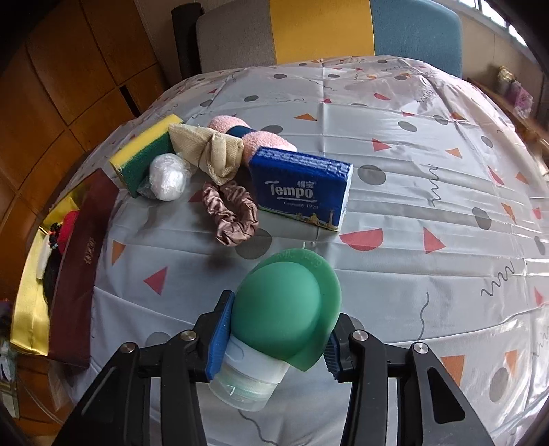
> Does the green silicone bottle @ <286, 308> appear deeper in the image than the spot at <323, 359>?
No
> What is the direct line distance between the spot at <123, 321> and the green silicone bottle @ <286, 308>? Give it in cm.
16.1 cm
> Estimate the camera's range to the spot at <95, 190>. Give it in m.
0.208 m
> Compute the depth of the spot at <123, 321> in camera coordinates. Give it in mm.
147 mm
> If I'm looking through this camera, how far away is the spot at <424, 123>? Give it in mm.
228 mm
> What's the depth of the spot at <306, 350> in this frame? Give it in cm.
8.6 cm
